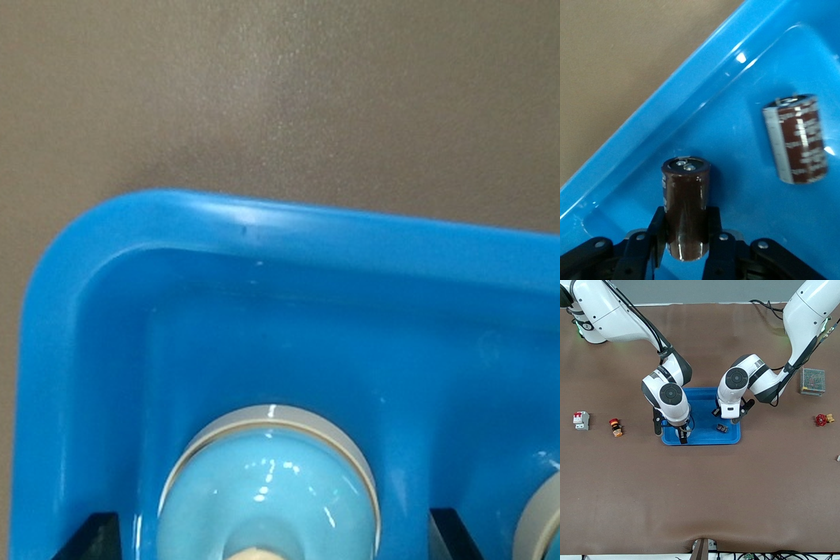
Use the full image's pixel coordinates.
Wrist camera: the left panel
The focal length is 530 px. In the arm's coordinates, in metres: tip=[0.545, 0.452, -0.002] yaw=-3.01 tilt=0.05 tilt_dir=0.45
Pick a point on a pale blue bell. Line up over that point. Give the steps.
Pale blue bell: at (268, 521)
Spot straight below the gripper: (273, 518)
Error right in the picture ≈ 0.003 m
Error up in the picture ≈ 0.021 m
Picture right, in the arm's axes = (cos(yaw), sin(yaw)) = (cos(-3.01), sin(-3.01)) = (-0.991, -0.131)
Picture up, in the arm's axes = (-sin(yaw), cos(yaw)) = (0.131, -0.991)
Move = error right × picture right + error up × picture up = 0.003 × (-0.991, -0.131) + 0.021 × (0.131, -0.991) = (0.000, -0.021) m
Goal = tip + move = (0.545, 0.452) + (0.000, -0.021) = (0.545, 0.431) m
Distance to move = √(0.000² + (-0.021)²) = 0.021 m
Lined up before the move (within 0.02 m)? 0.021 ≥ 0.02, so no
